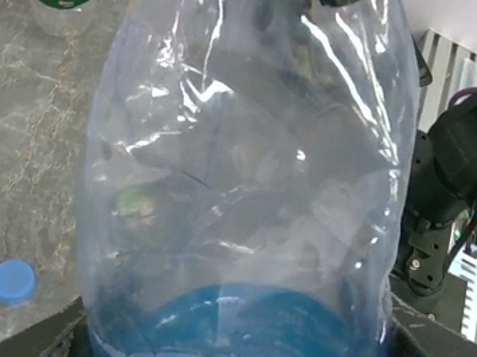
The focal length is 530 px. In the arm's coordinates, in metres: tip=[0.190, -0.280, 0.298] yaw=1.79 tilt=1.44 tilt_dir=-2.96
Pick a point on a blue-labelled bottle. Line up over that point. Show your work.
Blue-labelled bottle: at (253, 126)
Where the gripper would land: (238, 278)
Gap right in the picture ≈ -0.017 m, ignoring height (the point only appears right of the landing spot because of the viewpoint)
Gap up in the picture ≈ -0.008 m, ignoring height (the point only appears above the landing spot because of the viewpoint)
Picture right, in the arm's axes = (cos(yaw), sin(yaw)) = (cos(1.79), sin(1.79)) = (-0.217, 0.976)
Picture up, in the arm's axes = (-sin(yaw), cos(yaw)) = (-0.976, -0.217)
Move = gap right × picture right + gap up × picture up = -0.017 × (-0.217, 0.976) + (-0.008) × (-0.976, -0.217) = (0.011, -0.015) m
Target = tip + move = (0.190, -0.280) + (0.011, -0.015) = (0.201, -0.295) m
Distance to move = √(0.011² + (-0.015)²) = 0.019 m
Lined up before the move (within 0.02 m)? 0.019 < 0.02, so yes
